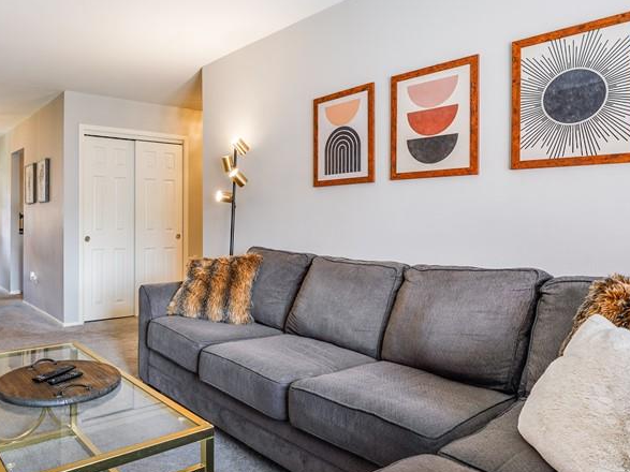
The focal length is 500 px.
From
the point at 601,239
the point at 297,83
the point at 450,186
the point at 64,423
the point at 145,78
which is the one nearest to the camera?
the point at 64,423

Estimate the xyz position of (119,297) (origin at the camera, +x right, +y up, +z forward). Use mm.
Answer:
(-2117, -667, 5084)

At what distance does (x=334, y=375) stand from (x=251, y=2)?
2324 mm

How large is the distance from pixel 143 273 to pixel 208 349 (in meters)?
3.18

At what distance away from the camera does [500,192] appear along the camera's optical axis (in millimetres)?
2629

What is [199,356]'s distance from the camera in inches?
95.1

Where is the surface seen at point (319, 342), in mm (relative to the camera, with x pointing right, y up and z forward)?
(-1, -537, 2561)

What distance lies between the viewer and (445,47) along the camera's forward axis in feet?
9.17

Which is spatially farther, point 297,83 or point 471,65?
point 297,83

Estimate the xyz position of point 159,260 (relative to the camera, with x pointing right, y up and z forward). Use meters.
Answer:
(-1.76, -0.27, 5.37)

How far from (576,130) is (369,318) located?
1177mm

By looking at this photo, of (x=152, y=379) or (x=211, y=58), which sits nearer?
(x=152, y=379)

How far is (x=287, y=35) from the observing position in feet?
11.7

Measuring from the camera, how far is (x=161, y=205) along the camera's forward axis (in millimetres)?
5339

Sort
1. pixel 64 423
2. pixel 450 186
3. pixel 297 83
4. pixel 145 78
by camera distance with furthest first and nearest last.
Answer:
pixel 145 78, pixel 297 83, pixel 450 186, pixel 64 423

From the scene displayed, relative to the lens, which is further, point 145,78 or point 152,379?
point 145,78

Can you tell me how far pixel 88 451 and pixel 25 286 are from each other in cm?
530

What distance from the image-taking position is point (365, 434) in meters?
1.74

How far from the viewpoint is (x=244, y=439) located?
2.22 metres

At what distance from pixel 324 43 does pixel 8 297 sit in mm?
5328

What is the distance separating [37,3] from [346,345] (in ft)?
8.89

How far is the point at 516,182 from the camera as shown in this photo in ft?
8.48

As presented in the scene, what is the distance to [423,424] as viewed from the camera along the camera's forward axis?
1.65 metres
